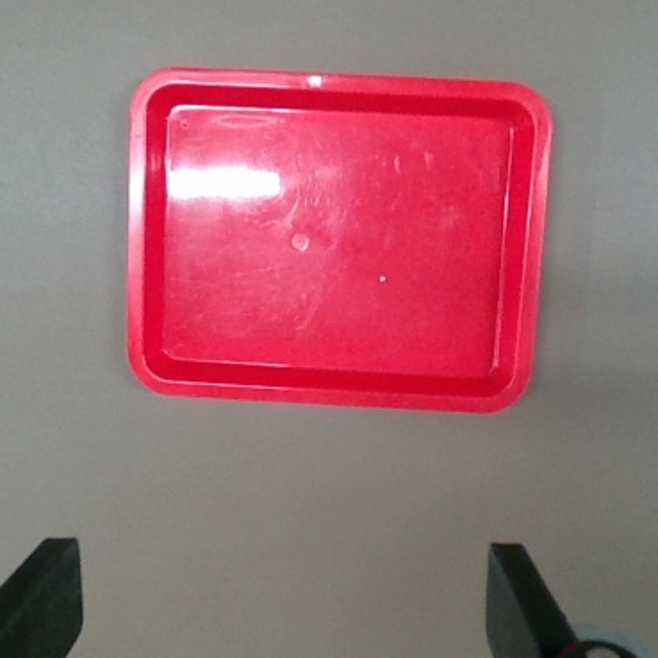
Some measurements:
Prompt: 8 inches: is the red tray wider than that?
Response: yep

